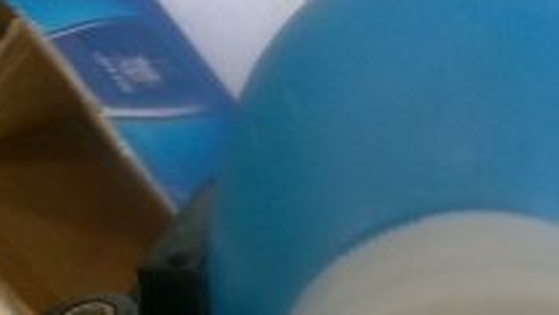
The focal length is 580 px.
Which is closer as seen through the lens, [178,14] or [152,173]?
[152,173]

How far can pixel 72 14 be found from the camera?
0.914 feet

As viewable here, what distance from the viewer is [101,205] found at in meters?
0.371

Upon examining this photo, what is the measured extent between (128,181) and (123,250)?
6.5 centimetres

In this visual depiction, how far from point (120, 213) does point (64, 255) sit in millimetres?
65

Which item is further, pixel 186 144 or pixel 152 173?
pixel 186 144

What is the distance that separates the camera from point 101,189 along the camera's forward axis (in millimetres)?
382

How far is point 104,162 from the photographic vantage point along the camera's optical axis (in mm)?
403

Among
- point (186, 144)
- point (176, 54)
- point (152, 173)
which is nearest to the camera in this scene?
point (152, 173)

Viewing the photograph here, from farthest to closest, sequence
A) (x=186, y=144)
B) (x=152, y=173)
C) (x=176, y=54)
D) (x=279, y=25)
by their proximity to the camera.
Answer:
(x=279, y=25) > (x=176, y=54) > (x=186, y=144) > (x=152, y=173)

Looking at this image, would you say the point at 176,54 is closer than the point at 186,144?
No

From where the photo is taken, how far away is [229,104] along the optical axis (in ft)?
1.260

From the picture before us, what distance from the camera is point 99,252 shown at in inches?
13.42

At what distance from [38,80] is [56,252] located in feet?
0.290

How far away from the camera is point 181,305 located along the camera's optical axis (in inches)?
3.74

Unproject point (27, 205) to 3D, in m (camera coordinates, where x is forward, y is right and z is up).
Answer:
(0.321, -0.130, -0.026)

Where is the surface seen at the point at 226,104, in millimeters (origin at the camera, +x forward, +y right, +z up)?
(381, -32, 34)

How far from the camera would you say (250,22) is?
0.386 metres

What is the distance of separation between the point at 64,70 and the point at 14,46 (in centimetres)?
2.2

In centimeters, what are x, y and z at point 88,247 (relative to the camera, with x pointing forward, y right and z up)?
(33.7, -10.5, -5.1)

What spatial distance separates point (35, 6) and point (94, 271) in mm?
144

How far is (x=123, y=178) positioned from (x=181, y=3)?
12.3 cm

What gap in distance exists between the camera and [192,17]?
394mm
